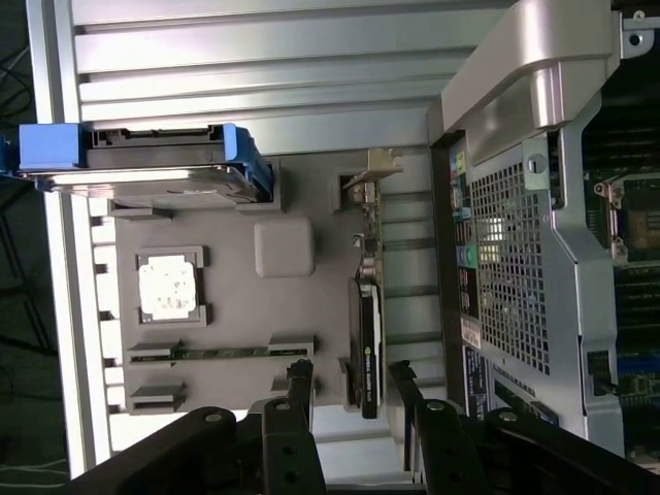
Operator: distance camera the surface at <468, 46>
Robot: about 33.9 cm
Operator: distance camera the surface at <437, 364>
Robot: about 34.4 cm
Operator: distance camera the surface at <454, 86>
Robot: about 26.1 cm
Operator: distance camera the surface at <496, 427>
Robot: about 9.8 cm
Operator: distance camera the surface at <465, 50>
Robot: about 34.0 cm
Operator: distance camera the surface at <473, 136>
Robot: about 27.8 cm
Operator: Depth reading at the surface at <559, 186>?
Robot: about 19.1 cm
